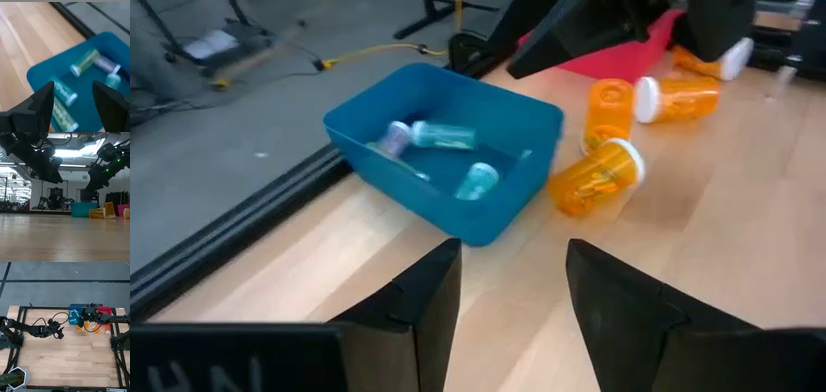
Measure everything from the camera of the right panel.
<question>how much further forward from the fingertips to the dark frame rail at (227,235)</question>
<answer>about 172 millimeters</answer>
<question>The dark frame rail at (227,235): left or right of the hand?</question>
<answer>left</answer>
